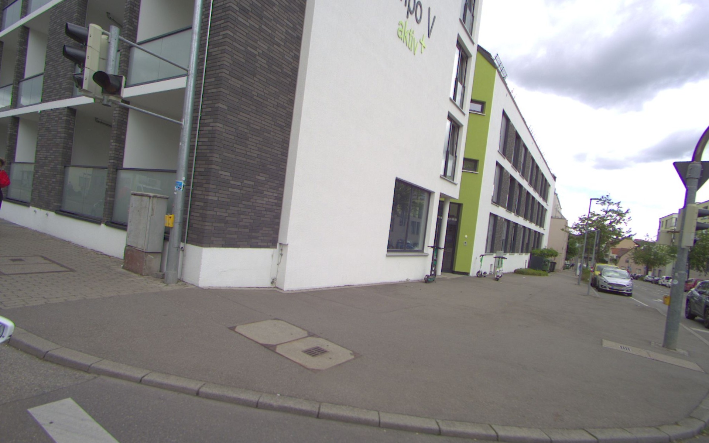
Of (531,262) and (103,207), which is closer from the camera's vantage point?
(103,207)

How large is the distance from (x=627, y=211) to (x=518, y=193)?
44.4ft

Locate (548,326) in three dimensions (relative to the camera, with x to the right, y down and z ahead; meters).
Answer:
(4.27, 2.03, 8.10)

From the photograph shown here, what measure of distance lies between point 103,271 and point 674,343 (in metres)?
11.4

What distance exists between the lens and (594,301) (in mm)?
15331

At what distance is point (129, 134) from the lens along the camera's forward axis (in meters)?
8.16

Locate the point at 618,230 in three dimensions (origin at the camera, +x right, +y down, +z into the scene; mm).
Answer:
(24115, -50, 33517)

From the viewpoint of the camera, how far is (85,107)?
30.6ft

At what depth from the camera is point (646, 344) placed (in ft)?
26.0

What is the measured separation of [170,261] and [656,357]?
8.83 meters

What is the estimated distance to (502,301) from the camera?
10.7 metres

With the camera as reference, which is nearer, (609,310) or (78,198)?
(78,198)

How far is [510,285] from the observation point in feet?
54.2

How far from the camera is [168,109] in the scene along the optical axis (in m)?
8.39

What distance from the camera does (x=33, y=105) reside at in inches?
436

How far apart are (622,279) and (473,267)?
12092 mm

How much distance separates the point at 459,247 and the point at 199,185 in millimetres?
14991

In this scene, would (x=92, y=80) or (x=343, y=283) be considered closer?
(x=92, y=80)

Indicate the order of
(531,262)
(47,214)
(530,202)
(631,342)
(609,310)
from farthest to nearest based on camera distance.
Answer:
(531,262) → (530,202) → (609,310) → (47,214) → (631,342)

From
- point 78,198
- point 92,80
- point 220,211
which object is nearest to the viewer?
point 92,80

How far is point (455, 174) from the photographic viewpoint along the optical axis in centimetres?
1562

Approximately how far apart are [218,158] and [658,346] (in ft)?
31.9

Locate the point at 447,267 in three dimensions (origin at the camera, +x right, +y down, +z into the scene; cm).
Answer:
(539, 207, 2151)
